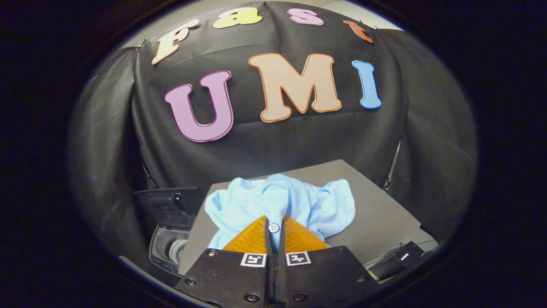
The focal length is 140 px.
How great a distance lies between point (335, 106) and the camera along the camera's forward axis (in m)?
0.487

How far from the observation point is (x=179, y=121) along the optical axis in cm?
46.9

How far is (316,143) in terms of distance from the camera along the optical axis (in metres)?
0.566

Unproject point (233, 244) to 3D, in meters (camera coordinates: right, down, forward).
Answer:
(-0.031, 0.070, 0.080)

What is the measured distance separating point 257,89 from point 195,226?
1.607 feet

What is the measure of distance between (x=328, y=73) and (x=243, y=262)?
611mm

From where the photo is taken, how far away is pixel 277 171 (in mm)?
619

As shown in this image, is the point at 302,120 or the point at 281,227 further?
the point at 302,120

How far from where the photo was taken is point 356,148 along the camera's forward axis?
0.594 m

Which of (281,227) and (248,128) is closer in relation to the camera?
(281,227)

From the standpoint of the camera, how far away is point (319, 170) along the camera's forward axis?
1.105 feet

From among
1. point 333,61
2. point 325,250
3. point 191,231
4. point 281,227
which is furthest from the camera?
point 333,61

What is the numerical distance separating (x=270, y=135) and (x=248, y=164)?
0.569 feet

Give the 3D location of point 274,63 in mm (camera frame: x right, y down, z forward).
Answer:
(-6, -378, 373)

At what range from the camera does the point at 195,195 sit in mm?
353

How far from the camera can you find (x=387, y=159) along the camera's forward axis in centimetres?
66.2

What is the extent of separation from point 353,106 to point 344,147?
0.710 ft

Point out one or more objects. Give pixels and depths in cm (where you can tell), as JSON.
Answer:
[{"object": "washing machine", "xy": [169, 246]}, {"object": "light blue garment", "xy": [299, 205]}, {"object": "grey table", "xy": [384, 218], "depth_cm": 14.8}]
